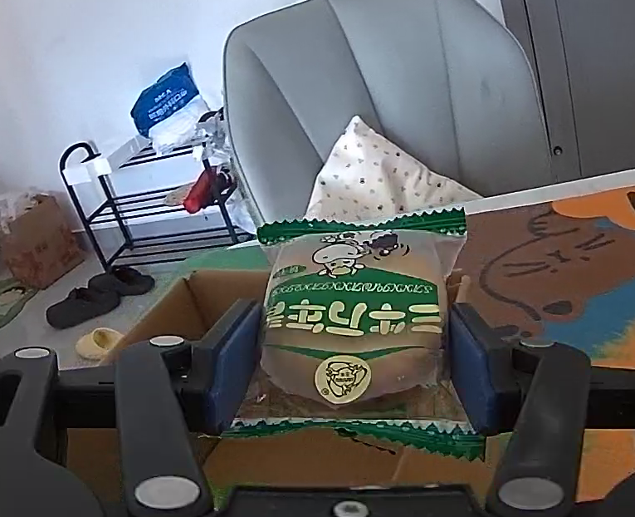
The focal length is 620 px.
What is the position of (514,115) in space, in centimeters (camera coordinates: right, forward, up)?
(27.3, 81.5, 19.4)

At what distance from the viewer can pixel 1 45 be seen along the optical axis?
2.049m

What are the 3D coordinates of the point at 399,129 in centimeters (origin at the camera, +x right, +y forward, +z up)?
(11.7, 86.4, 18.3)

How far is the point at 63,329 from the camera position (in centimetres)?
193.1

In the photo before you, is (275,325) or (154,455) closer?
(154,455)

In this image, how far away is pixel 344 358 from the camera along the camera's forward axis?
4.85 inches

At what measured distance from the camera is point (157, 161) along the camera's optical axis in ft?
6.691

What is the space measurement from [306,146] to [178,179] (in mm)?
1332

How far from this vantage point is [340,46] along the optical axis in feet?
2.750

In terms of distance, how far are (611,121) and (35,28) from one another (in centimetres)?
198.5

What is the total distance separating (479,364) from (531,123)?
78.7 centimetres

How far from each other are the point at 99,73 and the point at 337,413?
2.142 m

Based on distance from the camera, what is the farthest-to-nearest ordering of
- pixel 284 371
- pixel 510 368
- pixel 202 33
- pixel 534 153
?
pixel 202 33 → pixel 534 153 → pixel 284 371 → pixel 510 368

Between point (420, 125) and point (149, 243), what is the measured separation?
5.239 ft

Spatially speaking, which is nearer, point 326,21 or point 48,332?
point 326,21

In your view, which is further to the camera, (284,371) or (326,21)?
(326,21)

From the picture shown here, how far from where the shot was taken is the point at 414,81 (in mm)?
847

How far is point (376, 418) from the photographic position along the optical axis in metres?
0.119

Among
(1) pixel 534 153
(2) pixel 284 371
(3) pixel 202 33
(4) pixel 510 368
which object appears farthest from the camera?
(3) pixel 202 33

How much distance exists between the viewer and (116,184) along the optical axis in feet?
7.194

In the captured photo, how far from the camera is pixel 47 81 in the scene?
2.078 m

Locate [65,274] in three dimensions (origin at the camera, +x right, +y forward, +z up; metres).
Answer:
(-0.978, 2.284, -0.086)

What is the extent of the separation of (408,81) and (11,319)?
1848 millimetres
